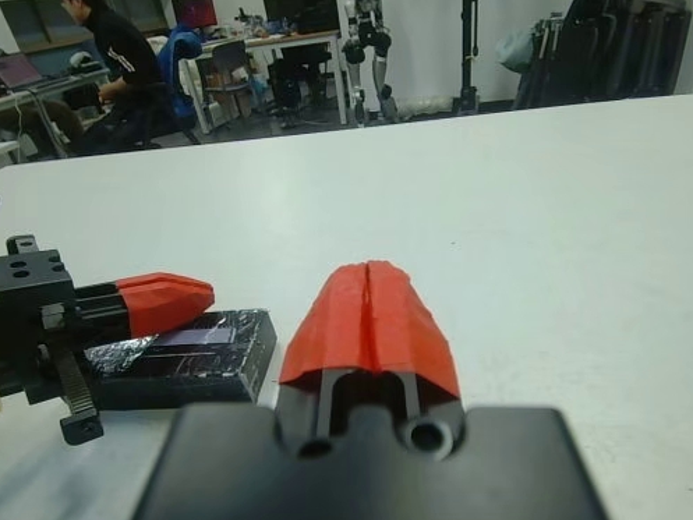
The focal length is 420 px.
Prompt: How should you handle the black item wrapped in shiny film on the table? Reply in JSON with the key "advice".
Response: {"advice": "Grip it gently by its sides, lift it slowly and avoid tearing the film."}

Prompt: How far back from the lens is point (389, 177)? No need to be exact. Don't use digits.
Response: four hundred forty-five millimetres

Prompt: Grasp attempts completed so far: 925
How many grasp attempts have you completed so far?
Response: 925 grasp attempts

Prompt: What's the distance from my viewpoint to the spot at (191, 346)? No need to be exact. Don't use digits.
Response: two hundred twenty-seven millimetres

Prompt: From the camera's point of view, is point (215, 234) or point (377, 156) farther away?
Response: point (377, 156)

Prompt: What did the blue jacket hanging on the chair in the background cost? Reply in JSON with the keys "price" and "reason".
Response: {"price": null, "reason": "The price can't be told from the photo."}

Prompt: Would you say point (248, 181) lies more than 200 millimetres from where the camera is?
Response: yes

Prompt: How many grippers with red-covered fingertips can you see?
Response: Two grippers

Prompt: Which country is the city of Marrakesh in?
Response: Marrakesh is in Morocco.

